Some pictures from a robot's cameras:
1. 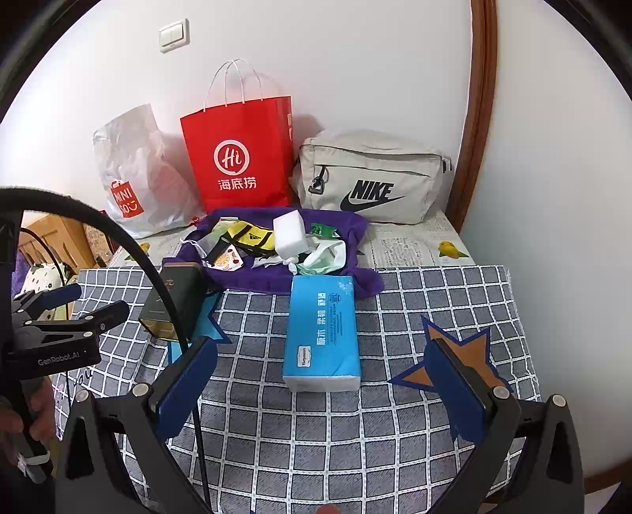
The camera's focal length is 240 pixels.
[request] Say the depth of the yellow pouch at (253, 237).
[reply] 46.0 centimetres.
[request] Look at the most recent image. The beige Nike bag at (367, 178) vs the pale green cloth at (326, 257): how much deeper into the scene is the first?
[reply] 8.1 centimetres.
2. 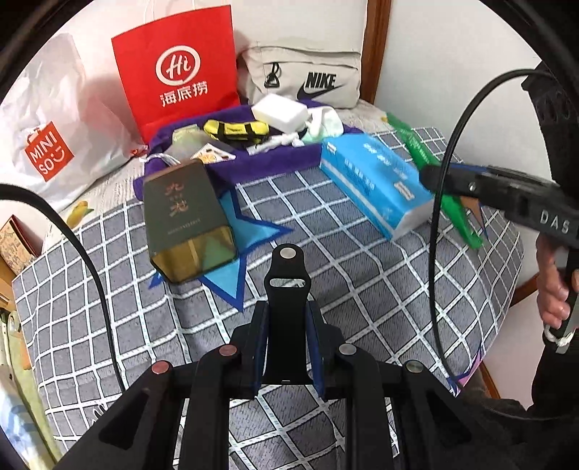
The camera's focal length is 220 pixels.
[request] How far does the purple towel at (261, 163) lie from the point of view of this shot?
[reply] 28.2 centimetres.
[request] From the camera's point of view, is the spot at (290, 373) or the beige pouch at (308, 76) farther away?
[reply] The beige pouch at (308, 76).
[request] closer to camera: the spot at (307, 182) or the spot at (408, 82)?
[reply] The spot at (307, 182).
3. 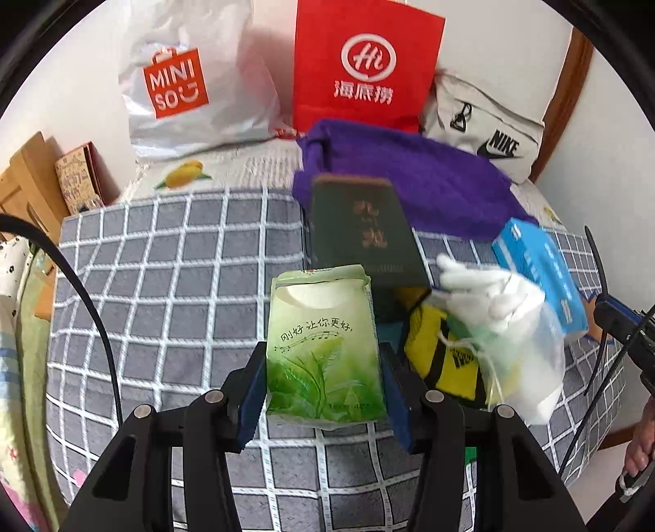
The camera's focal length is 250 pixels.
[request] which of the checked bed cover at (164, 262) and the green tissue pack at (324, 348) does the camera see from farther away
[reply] The checked bed cover.
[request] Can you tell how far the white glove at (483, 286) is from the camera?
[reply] 17.8 centimetres.
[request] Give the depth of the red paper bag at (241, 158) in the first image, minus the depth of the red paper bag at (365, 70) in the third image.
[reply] 18.5 centimetres.
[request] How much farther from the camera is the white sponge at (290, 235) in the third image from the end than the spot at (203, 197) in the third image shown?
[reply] 15.8 centimetres.
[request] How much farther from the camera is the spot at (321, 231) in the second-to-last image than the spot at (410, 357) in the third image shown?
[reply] 8.8 centimetres.
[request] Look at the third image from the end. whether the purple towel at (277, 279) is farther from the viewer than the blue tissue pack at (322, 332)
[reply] Yep.
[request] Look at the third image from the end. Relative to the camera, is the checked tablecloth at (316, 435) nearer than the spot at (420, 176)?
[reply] Yep.
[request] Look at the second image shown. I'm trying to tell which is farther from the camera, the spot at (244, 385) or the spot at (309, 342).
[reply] The spot at (309, 342).
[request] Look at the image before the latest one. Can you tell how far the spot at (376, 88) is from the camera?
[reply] 59.7 centimetres.
